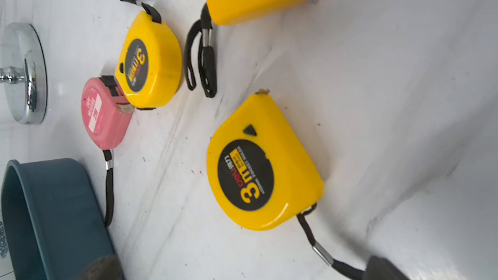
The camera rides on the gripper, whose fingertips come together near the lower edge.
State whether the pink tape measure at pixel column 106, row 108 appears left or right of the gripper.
left

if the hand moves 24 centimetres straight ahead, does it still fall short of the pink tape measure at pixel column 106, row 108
no

